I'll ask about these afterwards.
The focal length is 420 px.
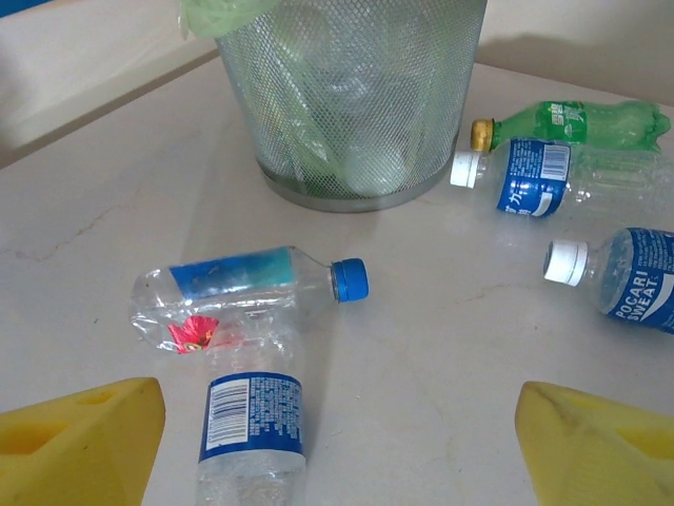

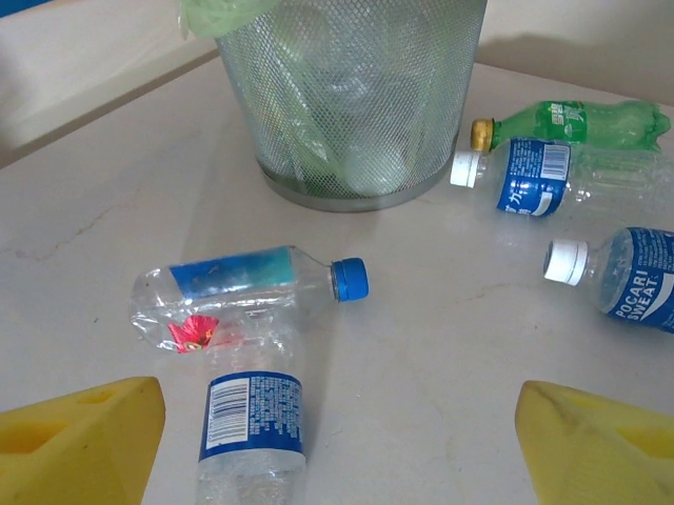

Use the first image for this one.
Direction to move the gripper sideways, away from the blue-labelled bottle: right.
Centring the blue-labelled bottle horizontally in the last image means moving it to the right.
